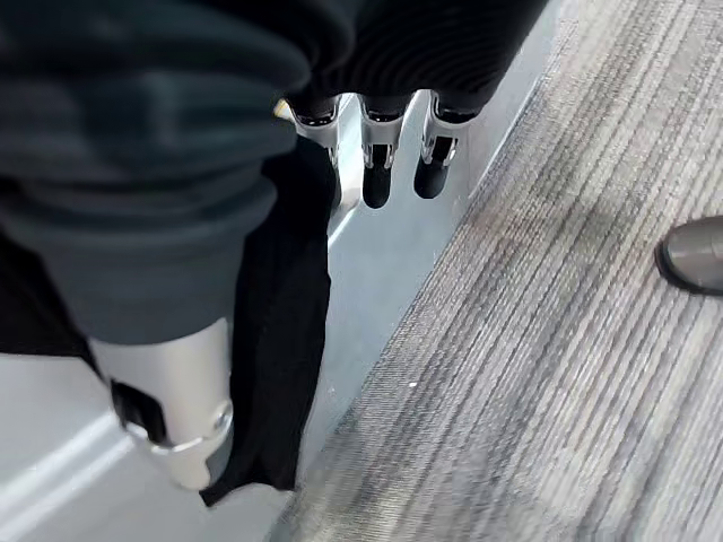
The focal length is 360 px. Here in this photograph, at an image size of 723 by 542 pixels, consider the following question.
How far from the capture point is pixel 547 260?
1.000 feet

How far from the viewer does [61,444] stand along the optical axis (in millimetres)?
111

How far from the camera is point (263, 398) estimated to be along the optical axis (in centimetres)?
12.3

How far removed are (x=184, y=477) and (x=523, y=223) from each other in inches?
12.80

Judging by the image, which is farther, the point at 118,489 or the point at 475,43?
the point at 118,489

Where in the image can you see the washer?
(394, 248)

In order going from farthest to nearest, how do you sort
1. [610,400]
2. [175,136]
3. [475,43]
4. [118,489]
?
[610,400] > [118,489] > [475,43] > [175,136]

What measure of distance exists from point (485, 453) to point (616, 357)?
0.122 metres

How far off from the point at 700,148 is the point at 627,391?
211 mm

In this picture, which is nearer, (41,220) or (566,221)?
(41,220)

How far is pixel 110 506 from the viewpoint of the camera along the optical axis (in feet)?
0.415

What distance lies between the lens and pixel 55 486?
10.8cm

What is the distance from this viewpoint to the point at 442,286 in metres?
0.328

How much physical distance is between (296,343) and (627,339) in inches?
10.65

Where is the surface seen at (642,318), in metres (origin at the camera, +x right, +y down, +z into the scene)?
(0.226, 0.023, 0.269)

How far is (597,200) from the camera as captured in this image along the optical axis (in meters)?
0.304

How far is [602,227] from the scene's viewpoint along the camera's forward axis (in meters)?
0.297

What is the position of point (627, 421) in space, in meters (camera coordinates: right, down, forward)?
(0.204, 0.095, 0.254)
